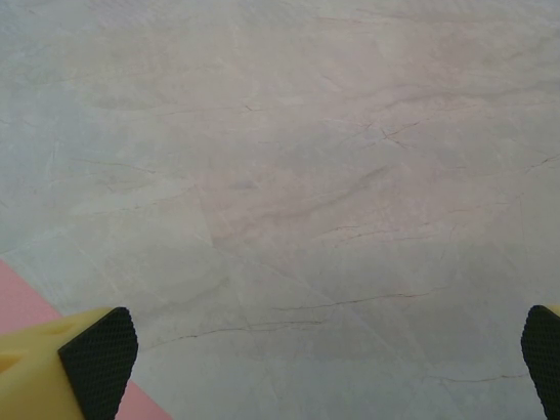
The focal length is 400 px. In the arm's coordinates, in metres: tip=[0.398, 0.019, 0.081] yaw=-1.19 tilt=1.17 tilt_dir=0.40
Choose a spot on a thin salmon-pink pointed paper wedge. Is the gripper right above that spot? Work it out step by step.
Thin salmon-pink pointed paper wedge: pixel (24, 307)
Going straight down, the gripper lands at: (342, 398)
Offset right in the picture ~ -0.142 m
Offset up in the picture ~ 0.038 m
Picture right, in the arm's axes = (cos(yaw), sin(yaw)) = (cos(-1.19), sin(-1.19)) = (0.372, -0.928)
Picture up, in the arm's axes = (-sin(yaw), cos(yaw)) = (0.928, 0.372)
Move = offset right * picture right + offset up * picture up = -0.142 * (0.372, -0.928) + 0.038 * (0.928, 0.372) = (-0.018, 0.146) m
Goal = tip + move = (0.398, 0.019) + (-0.018, 0.146) = (0.380, 0.165) m
Length of the move = sqrt((-0.018)**2 + 0.146**2) = 0.147 m
Lined up (within 0.02 m)? 0.147 >= 0.02, so no
